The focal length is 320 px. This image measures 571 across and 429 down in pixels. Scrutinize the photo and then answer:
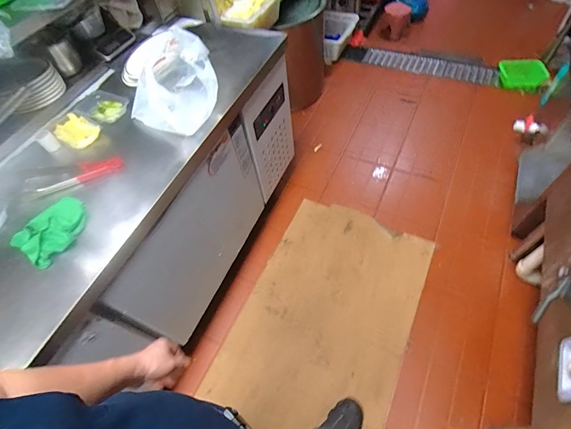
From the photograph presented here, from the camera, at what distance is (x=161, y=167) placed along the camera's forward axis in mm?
864

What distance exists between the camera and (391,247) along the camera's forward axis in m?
1.51

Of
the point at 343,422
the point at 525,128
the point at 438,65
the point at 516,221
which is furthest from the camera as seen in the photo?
the point at 438,65

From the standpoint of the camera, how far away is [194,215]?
3.419 ft

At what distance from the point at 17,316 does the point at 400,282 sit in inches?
51.68

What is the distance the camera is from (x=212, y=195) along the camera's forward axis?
107.6 cm

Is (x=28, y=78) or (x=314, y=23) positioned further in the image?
(x=314, y=23)

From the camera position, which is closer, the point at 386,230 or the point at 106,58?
the point at 106,58

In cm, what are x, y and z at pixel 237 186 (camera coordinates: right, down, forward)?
(-17.9, -10.3, 119.1)

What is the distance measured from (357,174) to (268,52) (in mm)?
881

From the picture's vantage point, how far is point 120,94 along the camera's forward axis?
103.1cm

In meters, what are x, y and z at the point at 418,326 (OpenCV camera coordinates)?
(0.547, 0.460, 1.318)

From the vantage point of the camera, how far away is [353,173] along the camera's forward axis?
180.8 cm

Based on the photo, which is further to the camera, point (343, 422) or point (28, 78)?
point (343, 422)

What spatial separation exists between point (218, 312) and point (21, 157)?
2.986ft

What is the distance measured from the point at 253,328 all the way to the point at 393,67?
2.16 metres

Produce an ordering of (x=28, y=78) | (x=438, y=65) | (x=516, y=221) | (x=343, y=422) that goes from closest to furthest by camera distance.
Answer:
(x=28, y=78), (x=343, y=422), (x=516, y=221), (x=438, y=65)

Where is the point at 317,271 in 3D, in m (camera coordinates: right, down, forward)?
(0.148, 0.265, 1.482)

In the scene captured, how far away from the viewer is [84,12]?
0.96 meters

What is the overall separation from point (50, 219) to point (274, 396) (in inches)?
38.40

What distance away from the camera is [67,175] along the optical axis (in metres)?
0.87

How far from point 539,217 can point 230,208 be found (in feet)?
3.84

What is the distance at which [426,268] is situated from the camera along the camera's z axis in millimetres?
1429
